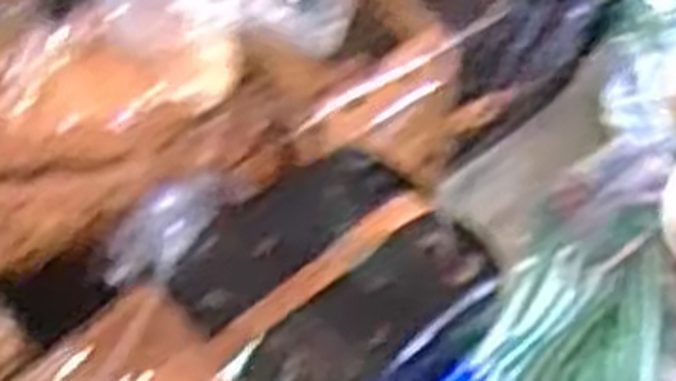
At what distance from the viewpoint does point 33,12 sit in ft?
1.69

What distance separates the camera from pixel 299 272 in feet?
1.89

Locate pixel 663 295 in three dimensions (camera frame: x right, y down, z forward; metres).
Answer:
(0.153, 0.049, 0.624)

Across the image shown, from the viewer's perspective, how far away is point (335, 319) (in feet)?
1.85

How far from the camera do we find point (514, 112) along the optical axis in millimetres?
729

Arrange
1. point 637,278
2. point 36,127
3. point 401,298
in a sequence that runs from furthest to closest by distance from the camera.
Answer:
point 637,278
point 401,298
point 36,127

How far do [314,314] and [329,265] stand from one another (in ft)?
0.08

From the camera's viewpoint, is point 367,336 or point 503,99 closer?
point 367,336

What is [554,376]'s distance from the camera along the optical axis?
0.64 m

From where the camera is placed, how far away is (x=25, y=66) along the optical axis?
511 millimetres

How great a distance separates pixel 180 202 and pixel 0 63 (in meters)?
0.11

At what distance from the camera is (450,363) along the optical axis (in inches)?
23.63

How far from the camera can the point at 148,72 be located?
1.735 ft

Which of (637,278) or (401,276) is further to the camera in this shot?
(637,278)

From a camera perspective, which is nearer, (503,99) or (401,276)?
(401,276)

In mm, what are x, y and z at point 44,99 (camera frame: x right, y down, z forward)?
(-110, -34, 511)

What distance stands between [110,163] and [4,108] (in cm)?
4.7

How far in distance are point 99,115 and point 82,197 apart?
43 mm

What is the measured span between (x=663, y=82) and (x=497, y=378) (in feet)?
0.70

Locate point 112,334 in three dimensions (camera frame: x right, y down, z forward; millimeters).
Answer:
(-93, 60, 560)

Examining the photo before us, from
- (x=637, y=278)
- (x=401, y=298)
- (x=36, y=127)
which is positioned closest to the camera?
(x=36, y=127)

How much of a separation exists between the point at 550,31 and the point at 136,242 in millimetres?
257

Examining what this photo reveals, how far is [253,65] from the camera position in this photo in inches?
24.52
